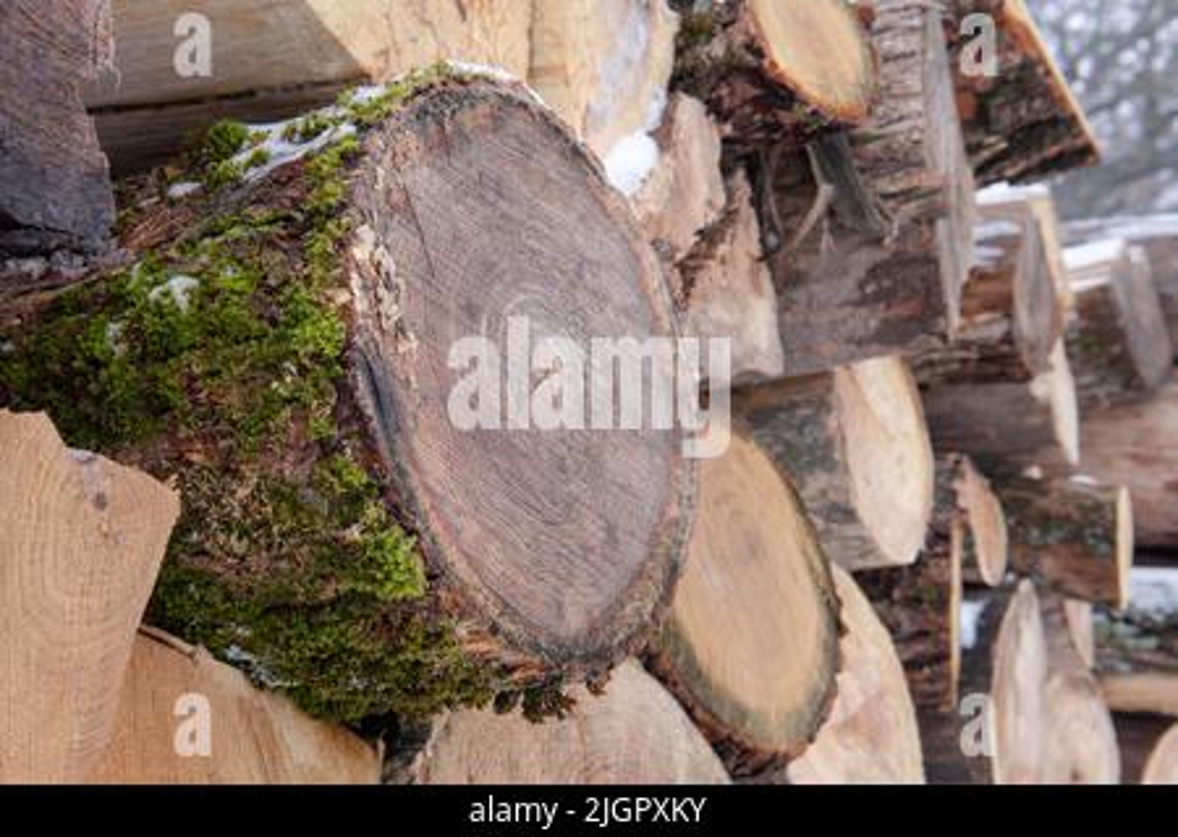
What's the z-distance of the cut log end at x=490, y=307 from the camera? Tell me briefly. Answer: About 1.27 m.
